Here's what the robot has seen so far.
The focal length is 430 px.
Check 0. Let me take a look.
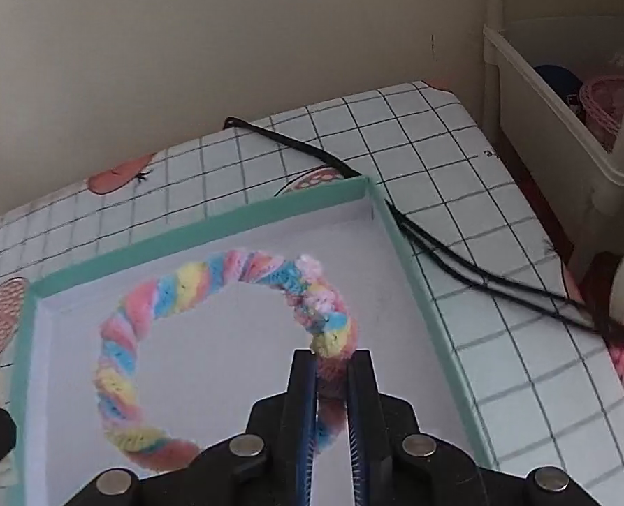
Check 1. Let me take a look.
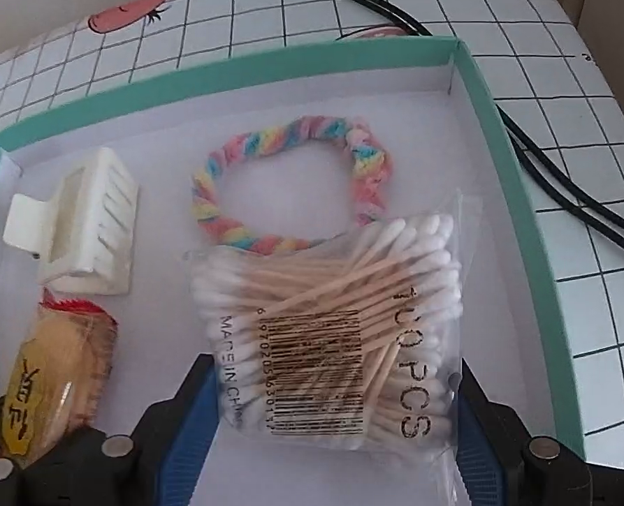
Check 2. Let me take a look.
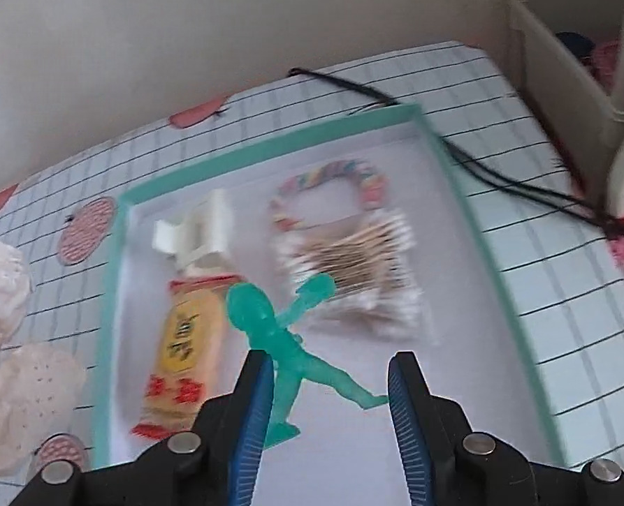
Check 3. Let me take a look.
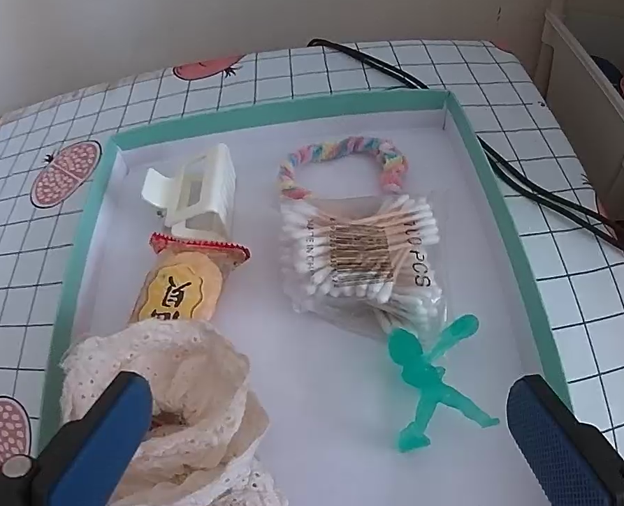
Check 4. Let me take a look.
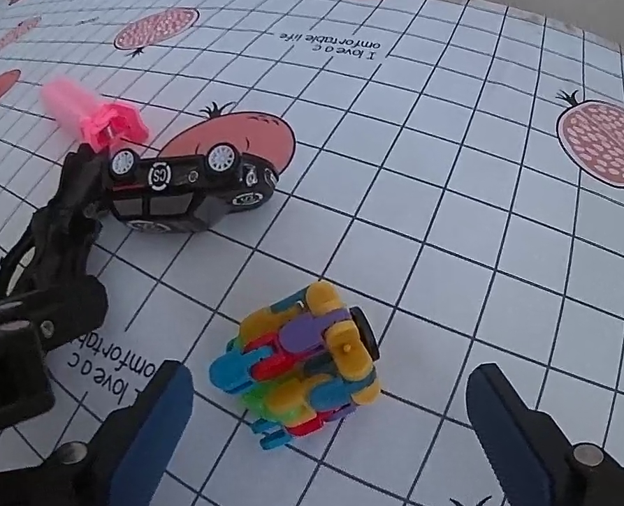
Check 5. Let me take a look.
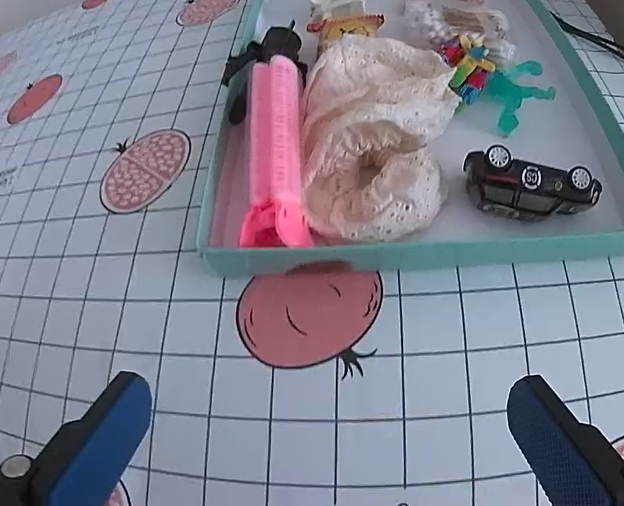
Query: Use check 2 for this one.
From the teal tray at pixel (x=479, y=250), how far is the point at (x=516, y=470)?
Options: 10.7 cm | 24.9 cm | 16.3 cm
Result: 16.3 cm
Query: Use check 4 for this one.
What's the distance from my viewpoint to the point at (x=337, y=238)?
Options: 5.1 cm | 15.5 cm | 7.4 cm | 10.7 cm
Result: 15.5 cm
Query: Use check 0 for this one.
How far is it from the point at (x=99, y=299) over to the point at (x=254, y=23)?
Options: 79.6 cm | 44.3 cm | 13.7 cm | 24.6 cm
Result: 24.6 cm
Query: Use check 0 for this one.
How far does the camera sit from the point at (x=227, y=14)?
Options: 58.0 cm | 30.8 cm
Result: 30.8 cm
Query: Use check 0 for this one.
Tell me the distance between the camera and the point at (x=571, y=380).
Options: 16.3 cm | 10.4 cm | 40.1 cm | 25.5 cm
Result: 16.3 cm
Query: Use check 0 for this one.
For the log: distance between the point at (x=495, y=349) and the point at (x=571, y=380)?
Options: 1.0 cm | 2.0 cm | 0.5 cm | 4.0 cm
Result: 4.0 cm
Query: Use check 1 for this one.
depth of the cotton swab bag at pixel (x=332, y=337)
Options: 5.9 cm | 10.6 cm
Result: 10.6 cm
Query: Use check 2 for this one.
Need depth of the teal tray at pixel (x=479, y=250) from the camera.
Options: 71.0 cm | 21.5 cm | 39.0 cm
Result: 21.5 cm
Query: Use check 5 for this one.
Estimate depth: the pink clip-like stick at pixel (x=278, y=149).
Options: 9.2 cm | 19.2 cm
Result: 19.2 cm
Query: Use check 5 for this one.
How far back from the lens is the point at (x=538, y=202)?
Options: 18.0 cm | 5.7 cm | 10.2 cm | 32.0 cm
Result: 18.0 cm
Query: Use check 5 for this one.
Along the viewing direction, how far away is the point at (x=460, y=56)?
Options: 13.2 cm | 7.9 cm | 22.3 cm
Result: 22.3 cm
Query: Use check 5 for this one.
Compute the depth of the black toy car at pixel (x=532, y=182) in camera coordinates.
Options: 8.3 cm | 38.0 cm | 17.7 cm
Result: 17.7 cm
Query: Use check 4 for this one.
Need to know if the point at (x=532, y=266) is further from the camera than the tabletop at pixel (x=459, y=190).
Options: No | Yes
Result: No
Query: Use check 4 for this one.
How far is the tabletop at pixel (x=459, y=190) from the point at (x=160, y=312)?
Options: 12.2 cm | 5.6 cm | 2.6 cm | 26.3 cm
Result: 12.2 cm
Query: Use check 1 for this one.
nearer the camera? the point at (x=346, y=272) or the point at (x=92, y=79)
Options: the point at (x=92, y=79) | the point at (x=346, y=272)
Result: the point at (x=346, y=272)
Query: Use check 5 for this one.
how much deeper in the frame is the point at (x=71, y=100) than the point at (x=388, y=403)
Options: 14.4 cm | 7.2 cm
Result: 14.4 cm
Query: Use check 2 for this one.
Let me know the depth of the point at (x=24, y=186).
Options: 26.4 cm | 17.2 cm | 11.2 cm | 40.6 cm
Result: 40.6 cm
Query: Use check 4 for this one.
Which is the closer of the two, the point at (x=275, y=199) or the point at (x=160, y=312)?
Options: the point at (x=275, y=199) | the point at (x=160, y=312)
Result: the point at (x=160, y=312)
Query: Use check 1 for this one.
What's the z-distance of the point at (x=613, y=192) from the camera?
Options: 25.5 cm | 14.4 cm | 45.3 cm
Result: 14.4 cm
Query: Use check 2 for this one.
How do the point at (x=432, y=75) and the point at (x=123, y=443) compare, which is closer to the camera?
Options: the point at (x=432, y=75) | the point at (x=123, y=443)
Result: the point at (x=123, y=443)
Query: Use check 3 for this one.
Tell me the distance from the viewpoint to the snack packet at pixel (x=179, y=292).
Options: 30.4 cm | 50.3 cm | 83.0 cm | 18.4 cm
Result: 18.4 cm
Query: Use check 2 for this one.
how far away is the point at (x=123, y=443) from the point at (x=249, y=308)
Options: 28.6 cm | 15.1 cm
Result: 15.1 cm
